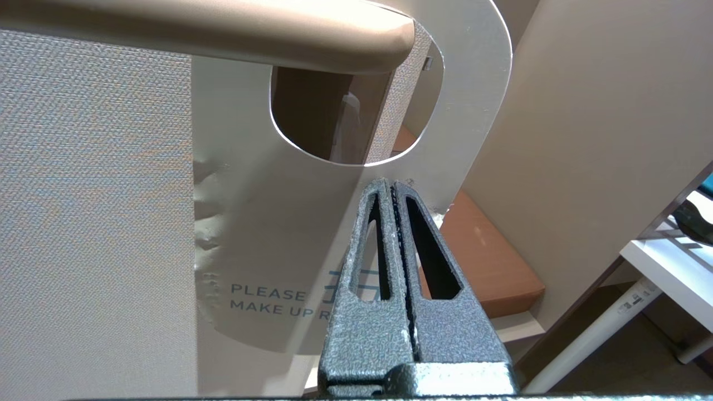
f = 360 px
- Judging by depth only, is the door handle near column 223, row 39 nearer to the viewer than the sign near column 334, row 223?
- Yes
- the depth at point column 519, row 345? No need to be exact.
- About 0.90 m
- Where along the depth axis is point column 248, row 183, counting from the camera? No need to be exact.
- About 0.12 m
